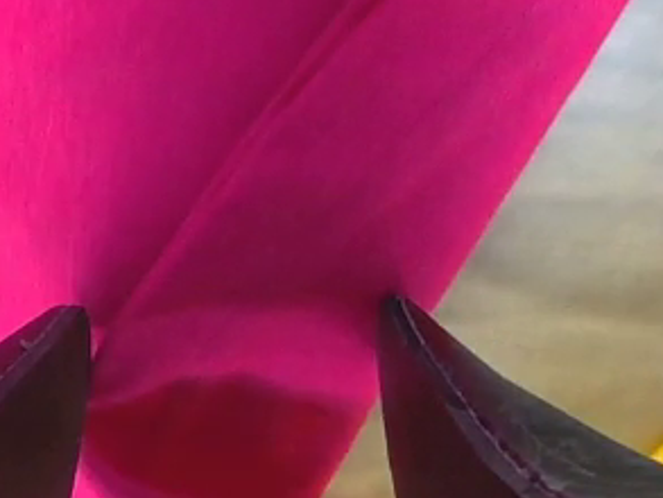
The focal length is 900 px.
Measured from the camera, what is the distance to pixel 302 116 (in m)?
0.128

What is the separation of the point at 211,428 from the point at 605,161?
0.084 metres

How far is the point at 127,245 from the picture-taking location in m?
0.143

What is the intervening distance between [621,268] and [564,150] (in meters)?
0.027

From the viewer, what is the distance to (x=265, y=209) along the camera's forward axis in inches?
5.38

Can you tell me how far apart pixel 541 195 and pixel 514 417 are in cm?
5.4

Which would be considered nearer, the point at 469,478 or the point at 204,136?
the point at 469,478

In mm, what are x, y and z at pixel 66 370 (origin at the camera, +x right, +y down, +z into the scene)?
(-39, 18, 131)

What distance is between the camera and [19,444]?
10.7 centimetres

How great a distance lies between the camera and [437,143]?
0.429ft

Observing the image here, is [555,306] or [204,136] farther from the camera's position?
[555,306]

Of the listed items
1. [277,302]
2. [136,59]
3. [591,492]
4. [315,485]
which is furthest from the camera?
[315,485]

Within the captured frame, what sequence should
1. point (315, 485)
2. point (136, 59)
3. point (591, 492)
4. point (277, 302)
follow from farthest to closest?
point (315, 485) > point (277, 302) > point (136, 59) > point (591, 492)

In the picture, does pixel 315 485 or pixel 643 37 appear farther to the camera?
pixel 315 485

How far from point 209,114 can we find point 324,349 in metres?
0.049

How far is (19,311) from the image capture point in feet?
0.497

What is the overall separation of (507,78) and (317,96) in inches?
1.04

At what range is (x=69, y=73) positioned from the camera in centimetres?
12.3

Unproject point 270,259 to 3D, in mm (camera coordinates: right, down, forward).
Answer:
(-10, 2, 142)

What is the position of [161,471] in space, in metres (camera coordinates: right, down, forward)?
(-0.033, 0.043, 0.172)

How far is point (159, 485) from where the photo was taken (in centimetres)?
17.4

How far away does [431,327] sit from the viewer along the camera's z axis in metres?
0.129
